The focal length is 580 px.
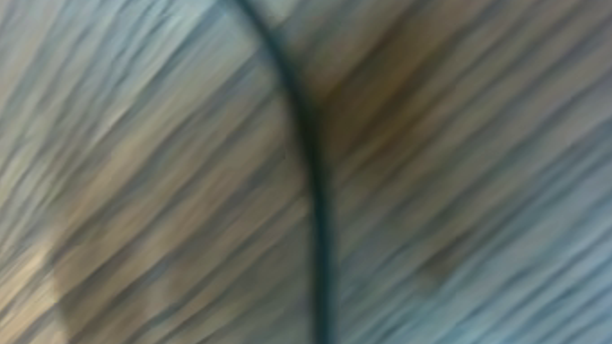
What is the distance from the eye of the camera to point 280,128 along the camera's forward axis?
118 mm

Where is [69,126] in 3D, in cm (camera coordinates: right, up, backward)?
(-5.1, 1.0, -12.1)

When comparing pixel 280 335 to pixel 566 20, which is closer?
pixel 566 20

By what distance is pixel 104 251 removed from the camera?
128 mm

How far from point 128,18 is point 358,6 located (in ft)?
0.146

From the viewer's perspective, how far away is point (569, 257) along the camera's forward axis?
0.121 m

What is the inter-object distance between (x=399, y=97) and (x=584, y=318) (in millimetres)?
59

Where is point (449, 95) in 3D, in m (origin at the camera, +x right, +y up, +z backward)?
(0.026, 0.014, -0.115)

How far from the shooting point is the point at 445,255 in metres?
0.123

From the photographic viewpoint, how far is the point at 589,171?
0.382 ft

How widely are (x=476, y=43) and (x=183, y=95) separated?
5.6cm

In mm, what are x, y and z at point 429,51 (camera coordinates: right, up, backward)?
(22, 22, -113)

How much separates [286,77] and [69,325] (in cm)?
8.0

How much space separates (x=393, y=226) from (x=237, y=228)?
0.107ft

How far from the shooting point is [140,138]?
0.397ft

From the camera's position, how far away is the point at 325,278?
126 millimetres

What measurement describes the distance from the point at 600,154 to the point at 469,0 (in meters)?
0.037

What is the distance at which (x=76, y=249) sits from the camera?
12.9 cm

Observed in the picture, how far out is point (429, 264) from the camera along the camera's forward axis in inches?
4.86
